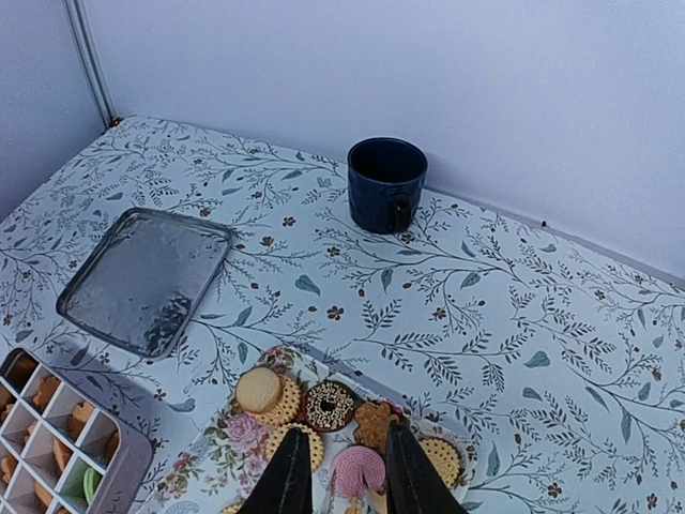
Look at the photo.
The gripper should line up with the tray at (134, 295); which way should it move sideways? left
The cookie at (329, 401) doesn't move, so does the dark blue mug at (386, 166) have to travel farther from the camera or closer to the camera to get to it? closer
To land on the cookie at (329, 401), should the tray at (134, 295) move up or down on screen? down
